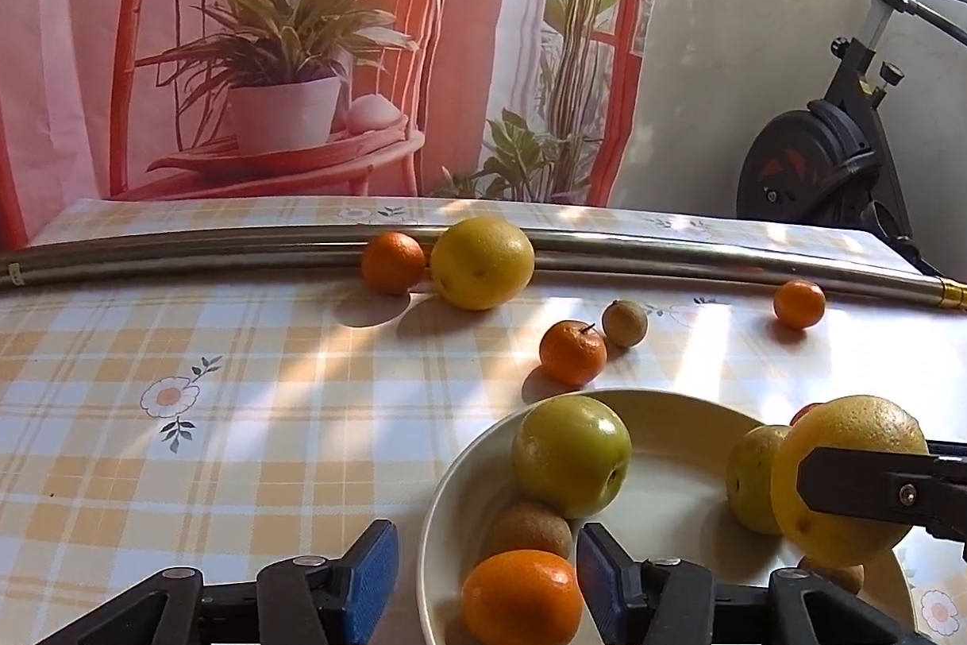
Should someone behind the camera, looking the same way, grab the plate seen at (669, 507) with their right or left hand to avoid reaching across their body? right
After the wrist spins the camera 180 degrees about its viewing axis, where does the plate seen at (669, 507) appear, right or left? left
